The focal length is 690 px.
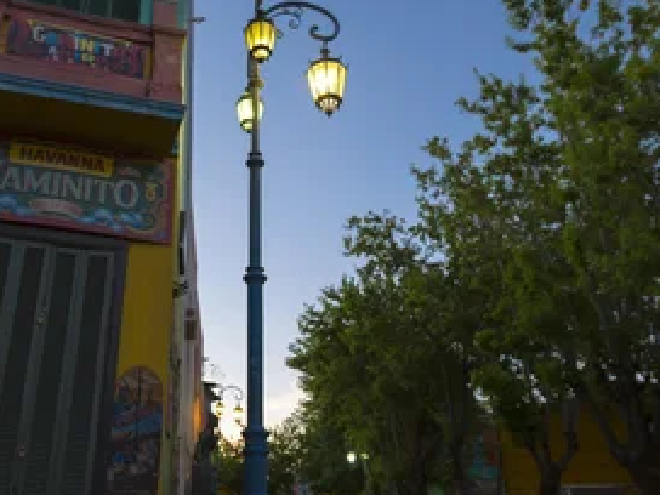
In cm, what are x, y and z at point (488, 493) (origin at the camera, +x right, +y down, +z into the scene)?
(719, 1170, 3496)

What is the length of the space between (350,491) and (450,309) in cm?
2790

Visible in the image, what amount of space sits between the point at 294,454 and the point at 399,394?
29213mm

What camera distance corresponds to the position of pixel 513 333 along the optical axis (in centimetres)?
2006

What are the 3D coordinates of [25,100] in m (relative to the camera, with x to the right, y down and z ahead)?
(-3.32, -1.61, 7.08)

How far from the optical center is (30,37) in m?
7.61

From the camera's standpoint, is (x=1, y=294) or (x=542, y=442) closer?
(x=1, y=294)

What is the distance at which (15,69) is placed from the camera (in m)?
7.25

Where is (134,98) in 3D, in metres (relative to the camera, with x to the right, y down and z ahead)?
(-2.19, -1.67, 7.45)

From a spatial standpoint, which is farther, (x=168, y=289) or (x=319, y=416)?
(x=319, y=416)

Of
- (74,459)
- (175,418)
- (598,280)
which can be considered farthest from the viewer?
(598,280)

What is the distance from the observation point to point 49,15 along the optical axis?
7818 mm

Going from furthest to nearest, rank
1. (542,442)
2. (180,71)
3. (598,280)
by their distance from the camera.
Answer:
(542,442) → (598,280) → (180,71)

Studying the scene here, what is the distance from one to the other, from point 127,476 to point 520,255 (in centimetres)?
1414

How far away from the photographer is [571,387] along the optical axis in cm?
2156

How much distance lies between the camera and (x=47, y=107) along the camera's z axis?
7.21 meters

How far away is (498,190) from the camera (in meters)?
20.8

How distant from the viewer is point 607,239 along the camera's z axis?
17877 millimetres

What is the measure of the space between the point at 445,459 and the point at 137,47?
29886mm

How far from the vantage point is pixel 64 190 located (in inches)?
296

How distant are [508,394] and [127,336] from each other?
17.8m

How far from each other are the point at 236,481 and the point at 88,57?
59588 millimetres

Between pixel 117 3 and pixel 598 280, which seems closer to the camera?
pixel 117 3
